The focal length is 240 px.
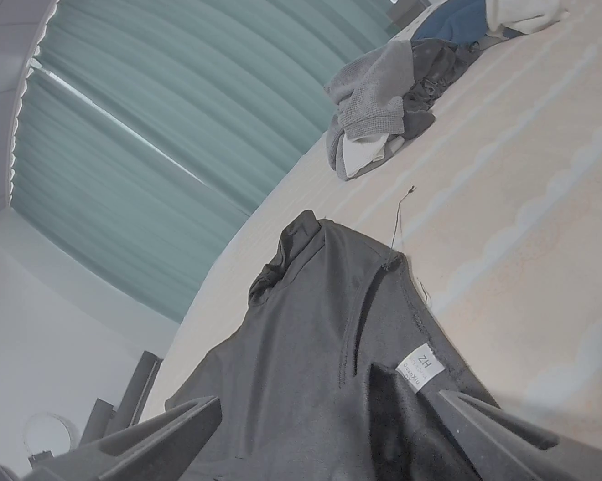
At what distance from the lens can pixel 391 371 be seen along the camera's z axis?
108mm

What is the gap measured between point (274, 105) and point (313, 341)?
153.0 cm

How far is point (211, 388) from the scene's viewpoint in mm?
301

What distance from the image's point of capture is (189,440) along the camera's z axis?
0.060 meters

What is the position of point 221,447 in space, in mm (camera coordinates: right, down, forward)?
(-93, 219, 190)

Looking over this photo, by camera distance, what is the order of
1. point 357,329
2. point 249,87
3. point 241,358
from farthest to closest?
point 249,87 → point 241,358 → point 357,329

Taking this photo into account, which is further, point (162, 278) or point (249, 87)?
point (162, 278)

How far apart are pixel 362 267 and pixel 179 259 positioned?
83.30 inches

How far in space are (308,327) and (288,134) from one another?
1482 millimetres

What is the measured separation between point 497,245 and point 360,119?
0.243 meters

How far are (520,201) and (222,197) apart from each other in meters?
1.765

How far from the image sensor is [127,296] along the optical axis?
85.58 inches

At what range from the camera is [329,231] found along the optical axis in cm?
28.3

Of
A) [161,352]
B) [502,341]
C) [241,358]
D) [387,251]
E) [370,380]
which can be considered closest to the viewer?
[502,341]

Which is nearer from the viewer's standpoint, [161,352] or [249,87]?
[249,87]

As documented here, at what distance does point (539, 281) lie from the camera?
80 millimetres

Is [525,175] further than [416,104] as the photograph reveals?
No

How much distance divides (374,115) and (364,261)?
0.198m

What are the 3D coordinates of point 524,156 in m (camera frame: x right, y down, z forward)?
(0.160, -0.069, 0.128)

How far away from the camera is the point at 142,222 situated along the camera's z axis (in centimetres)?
179.9

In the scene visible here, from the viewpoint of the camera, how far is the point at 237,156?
1.558 metres

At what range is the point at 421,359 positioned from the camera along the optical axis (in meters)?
0.106

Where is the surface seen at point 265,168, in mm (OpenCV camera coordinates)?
(-239, -489, 1591)
